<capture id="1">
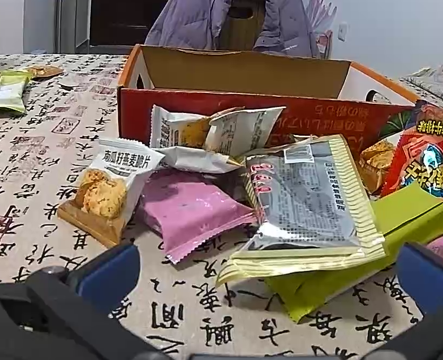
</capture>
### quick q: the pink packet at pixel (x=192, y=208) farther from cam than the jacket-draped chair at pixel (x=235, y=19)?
No

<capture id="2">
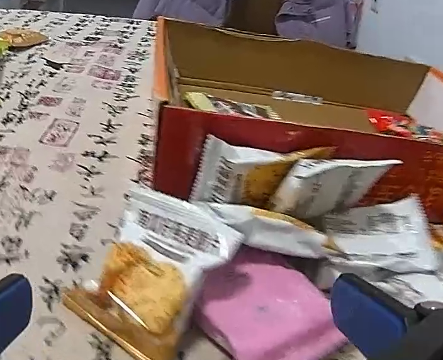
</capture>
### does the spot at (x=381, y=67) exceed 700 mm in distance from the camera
No

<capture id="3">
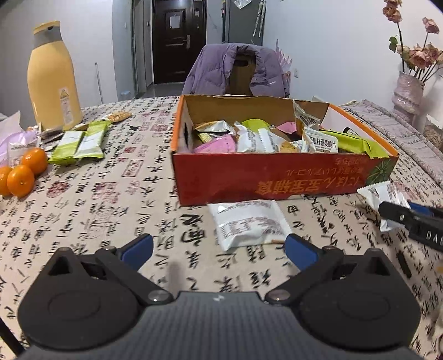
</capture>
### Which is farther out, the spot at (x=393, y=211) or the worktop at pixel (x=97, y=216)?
The worktop at pixel (x=97, y=216)

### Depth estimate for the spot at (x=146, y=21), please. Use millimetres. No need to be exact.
3040 mm

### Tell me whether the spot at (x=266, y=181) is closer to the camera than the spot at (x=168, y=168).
Yes

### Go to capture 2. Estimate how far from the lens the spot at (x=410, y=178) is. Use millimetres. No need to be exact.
320 mm

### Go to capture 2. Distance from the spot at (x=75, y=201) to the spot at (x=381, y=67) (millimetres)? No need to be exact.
386 mm

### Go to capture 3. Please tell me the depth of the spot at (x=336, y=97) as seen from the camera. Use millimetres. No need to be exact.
1171 mm

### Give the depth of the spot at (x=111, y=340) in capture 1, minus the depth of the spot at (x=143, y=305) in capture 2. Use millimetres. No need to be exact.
-129 mm

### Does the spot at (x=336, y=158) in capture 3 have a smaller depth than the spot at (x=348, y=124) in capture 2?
Yes

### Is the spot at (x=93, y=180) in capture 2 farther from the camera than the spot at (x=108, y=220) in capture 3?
Yes

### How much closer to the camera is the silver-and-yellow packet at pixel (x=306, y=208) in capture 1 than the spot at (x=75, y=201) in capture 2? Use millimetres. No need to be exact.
51 mm

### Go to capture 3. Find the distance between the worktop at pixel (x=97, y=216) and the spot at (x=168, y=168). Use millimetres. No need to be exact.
124 mm

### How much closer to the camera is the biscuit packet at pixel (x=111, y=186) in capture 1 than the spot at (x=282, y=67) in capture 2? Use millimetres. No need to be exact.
226 mm

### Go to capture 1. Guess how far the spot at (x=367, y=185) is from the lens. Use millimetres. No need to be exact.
367 mm

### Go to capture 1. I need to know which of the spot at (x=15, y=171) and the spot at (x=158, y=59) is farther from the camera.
The spot at (x=158, y=59)

